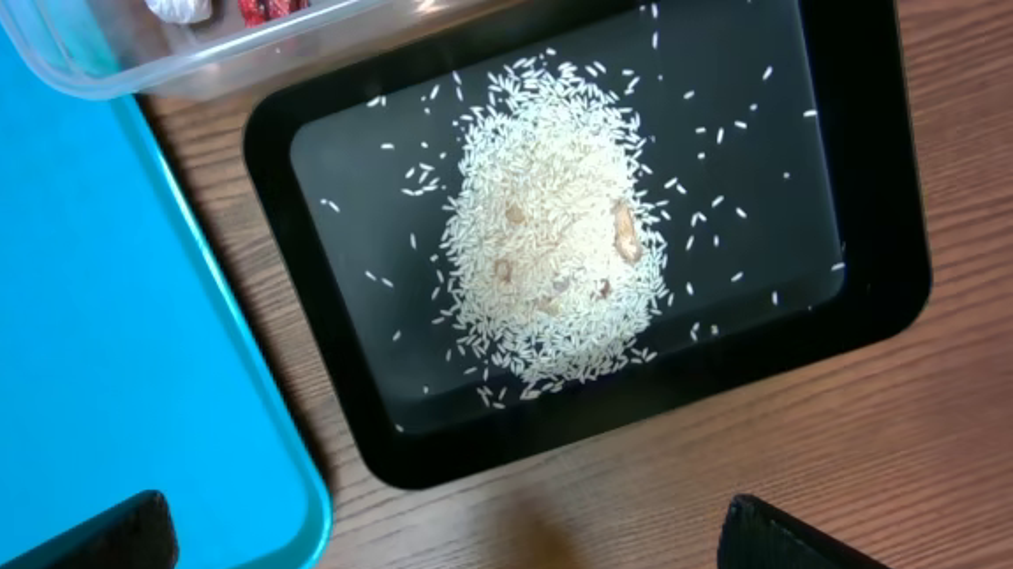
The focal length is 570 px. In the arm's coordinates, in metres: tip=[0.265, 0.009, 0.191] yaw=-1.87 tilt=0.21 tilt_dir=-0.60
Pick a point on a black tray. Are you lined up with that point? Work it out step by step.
Black tray: at (834, 212)
Going straight down, the gripper lands at: (421, 296)
Offset right in the picture ≈ 0.207 m
Offset up in the picture ≈ 0.043 m
Picture right, in the arm's axes = (cos(yaw), sin(yaw)) = (cos(-1.87), sin(-1.87)) = (-0.295, -0.956)
Picture up, in the arm's axes = (-sin(yaw), cos(yaw)) = (0.956, -0.295)
Move = offset right * picture right + offset up * picture up = 0.207 * (-0.295, -0.956) + 0.043 * (0.956, -0.295) = (-0.020, -0.211) m
Goal = tip + move = (0.265, 0.009) + (-0.020, -0.211) = (0.245, -0.202) m
Distance to move = sqrt((-0.020)^2 + (-0.211)^2) = 0.212 m
Lined up (within 0.02 m)? 0.212 >= 0.02, so no
